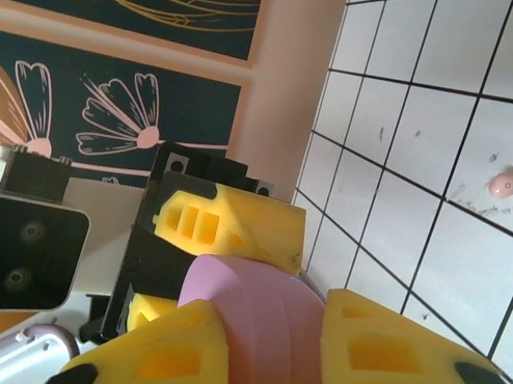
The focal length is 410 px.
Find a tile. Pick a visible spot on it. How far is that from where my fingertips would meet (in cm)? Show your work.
Where the fingertips would meet: pixel (272, 318), depth ≈ 9.3 cm
Tile: pixel (473, 266), depth ≈ 34.8 cm
Forward = object depth - fingertip depth = 34.8 - 9.3 = 25.5 cm
Right of the fingertips ≈ 17.7 cm
Down from the fingertips ≈ 5.0 cm
Total distance = √(forward² + right² + down²) = √(25.5² + 17.7² + 5.0²) = 31.4 cm
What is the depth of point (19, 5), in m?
0.571
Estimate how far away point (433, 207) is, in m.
0.400
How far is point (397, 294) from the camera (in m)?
0.429
